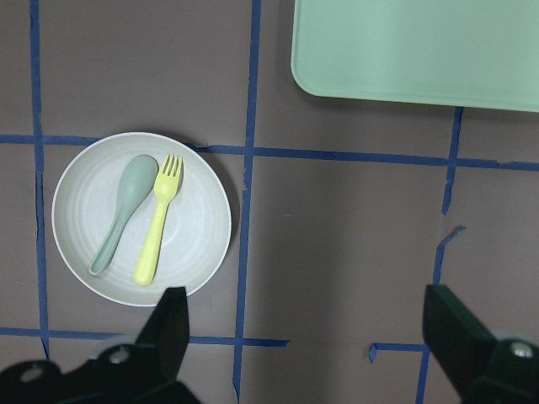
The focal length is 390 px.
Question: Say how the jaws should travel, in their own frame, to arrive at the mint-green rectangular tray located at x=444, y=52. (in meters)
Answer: Right 0.168 meters, up 0.142 meters, forward 0.317 meters

